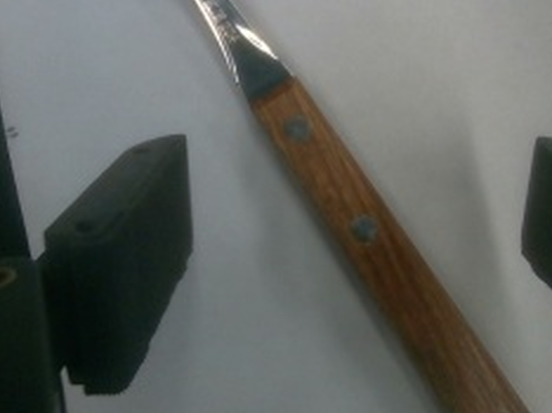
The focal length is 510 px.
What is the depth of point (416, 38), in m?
0.13
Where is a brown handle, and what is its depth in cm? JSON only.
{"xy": [472, 388], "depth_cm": 11.0}
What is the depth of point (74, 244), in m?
0.06
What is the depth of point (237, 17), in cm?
12.8
